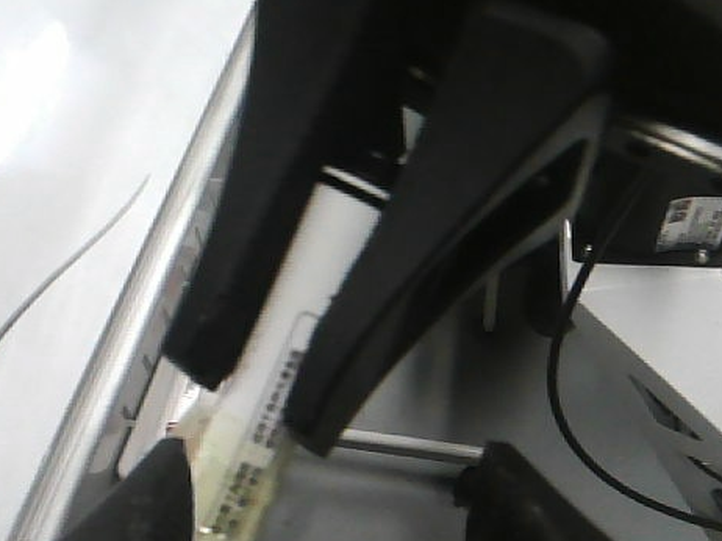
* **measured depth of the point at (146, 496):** 9.0 centimeters.
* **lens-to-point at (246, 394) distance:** 11.1 centimeters.
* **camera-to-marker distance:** 10.9 centimeters.
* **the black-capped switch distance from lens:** Can't see any black-capped switch.
